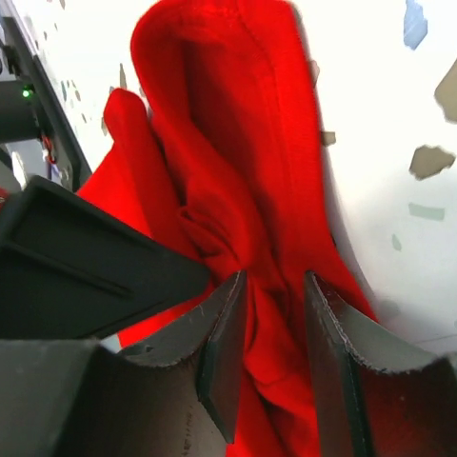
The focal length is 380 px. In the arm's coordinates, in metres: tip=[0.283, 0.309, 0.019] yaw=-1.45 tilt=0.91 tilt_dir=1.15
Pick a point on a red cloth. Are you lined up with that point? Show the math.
Red cloth: at (217, 178)
Going straight down, the gripper lands at: (277, 278)
Offset right in the image ≈ -0.028 m
Offset up in the image ≈ 0.037 m
Image right, in the arm's axes = (cos(yaw), sin(yaw)) = (cos(-1.45), sin(-1.45)) = (0.121, -0.993)
Image up, in the arm's axes = (-sin(yaw), cos(yaw)) = (0.993, 0.121)
Move = offset right × image right + offset up × image up = -0.028 × (0.121, -0.993) + 0.037 × (0.993, 0.121) = (0.033, 0.032) m
Target = tip + move = (0.283, 0.309) + (0.033, 0.032) = (0.316, 0.341) m
Length of the move = √(0.033² + 0.032²) = 0.046 m
Lined up (within 0.02 m)? 0.046 ≥ 0.02, so no
